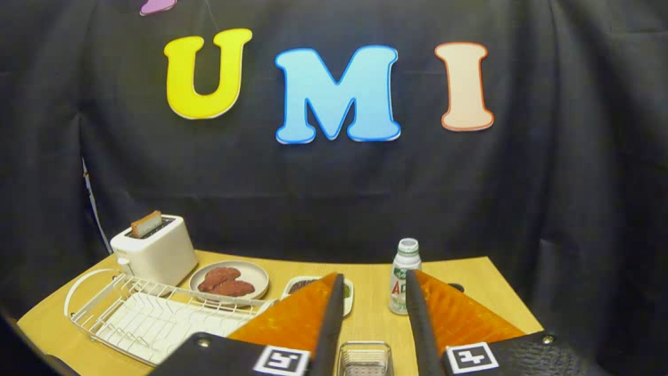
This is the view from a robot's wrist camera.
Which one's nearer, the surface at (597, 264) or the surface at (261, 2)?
The closer one is the surface at (597, 264).
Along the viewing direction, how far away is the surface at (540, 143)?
It's about 703 mm away.
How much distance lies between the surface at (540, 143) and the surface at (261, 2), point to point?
About 981 mm, straight-line.
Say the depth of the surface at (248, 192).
855 mm or so.
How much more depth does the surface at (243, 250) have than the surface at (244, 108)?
It's 122 mm deeper.
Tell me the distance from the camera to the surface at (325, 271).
I'd say 747 mm.
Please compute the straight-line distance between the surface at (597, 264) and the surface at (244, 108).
Around 1145 mm, point to point.
